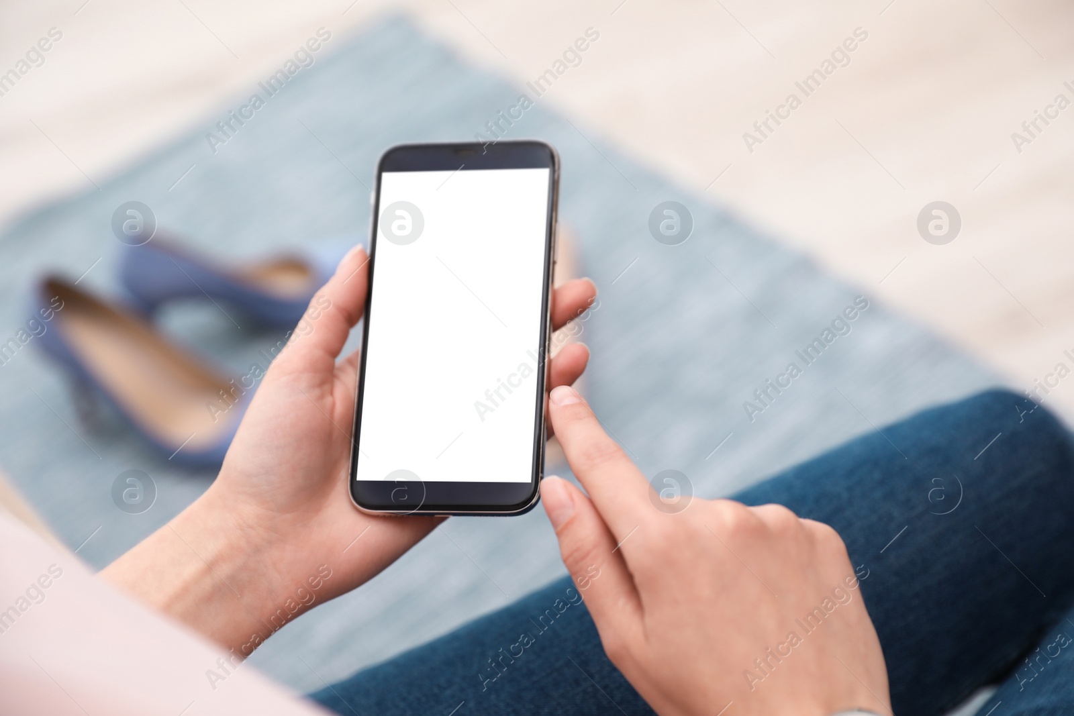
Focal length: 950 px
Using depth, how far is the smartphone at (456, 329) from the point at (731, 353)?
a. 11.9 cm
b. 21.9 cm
b. 21.9 cm
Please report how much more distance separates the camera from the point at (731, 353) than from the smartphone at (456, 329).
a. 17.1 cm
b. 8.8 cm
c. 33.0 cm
a. 17.1 cm
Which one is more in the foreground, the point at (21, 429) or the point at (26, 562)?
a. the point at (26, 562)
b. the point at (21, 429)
a. the point at (26, 562)
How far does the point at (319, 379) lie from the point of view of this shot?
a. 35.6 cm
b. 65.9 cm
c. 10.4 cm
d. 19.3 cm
a. 35.6 cm
